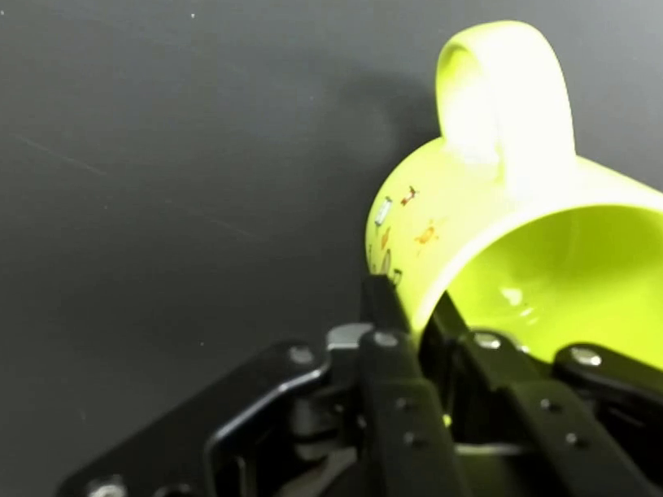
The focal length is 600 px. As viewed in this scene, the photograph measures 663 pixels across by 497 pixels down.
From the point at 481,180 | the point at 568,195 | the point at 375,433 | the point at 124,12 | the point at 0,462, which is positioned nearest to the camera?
the point at 375,433

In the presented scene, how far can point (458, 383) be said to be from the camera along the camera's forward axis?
0.430ft

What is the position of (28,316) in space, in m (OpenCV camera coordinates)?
(-0.129, 0.029, 0.247)

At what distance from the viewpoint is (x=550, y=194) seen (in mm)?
137

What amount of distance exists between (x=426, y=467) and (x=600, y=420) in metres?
0.05

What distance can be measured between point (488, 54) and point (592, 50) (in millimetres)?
90

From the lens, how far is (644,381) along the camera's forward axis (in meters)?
0.12

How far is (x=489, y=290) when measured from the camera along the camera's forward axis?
0.764 ft

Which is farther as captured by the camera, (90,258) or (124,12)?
(90,258)

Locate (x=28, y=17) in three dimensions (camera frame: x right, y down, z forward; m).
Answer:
(-0.110, -0.084, 0.211)

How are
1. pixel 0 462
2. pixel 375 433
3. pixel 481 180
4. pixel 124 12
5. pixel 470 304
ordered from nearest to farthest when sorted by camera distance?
pixel 375 433
pixel 481 180
pixel 124 12
pixel 470 304
pixel 0 462

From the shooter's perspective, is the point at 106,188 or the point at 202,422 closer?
the point at 202,422

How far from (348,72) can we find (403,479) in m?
0.17

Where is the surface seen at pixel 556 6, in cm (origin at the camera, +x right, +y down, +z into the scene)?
(7.8, -8.4, 21.3)

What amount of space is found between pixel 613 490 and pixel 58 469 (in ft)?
0.86

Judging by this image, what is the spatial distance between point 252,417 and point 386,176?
145mm

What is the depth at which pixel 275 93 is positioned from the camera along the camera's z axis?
0.723ft

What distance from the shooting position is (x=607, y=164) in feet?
0.76

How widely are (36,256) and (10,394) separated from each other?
6.8 cm

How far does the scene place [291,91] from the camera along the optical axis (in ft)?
0.72

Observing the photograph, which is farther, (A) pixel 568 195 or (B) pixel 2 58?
(B) pixel 2 58

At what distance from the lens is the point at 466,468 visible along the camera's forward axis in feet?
0.31

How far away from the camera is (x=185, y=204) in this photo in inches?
9.16
